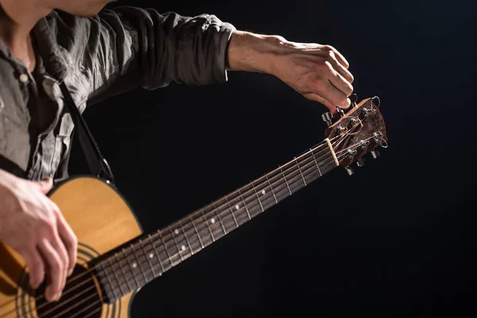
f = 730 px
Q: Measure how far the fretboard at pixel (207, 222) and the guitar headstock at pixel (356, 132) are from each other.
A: Best guess: 1 foot.
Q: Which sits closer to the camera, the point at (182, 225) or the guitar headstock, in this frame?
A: That's the point at (182, 225).
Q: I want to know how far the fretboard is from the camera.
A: Looks like 4 feet.
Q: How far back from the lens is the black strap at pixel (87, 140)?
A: The camera is 4 feet from the black strap at pixel (87, 140).
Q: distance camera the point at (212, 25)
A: Depth: 5 feet.
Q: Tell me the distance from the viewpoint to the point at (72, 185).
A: Its depth is about 4 feet.
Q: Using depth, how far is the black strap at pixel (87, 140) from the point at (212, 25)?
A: ~1 foot
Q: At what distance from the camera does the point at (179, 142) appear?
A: About 6 feet.
